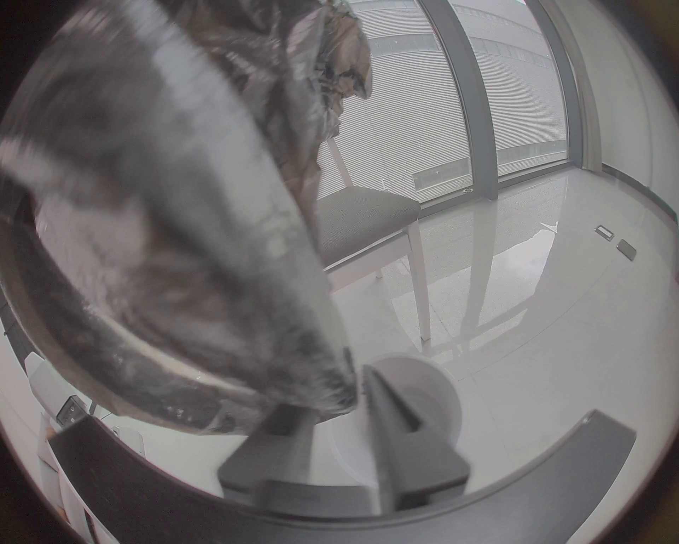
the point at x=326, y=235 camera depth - 0.30 m
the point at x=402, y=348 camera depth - 0.54 m
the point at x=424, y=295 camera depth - 0.41 m
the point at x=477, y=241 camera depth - 0.74 m
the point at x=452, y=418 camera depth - 0.21 m
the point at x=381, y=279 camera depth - 0.82 m
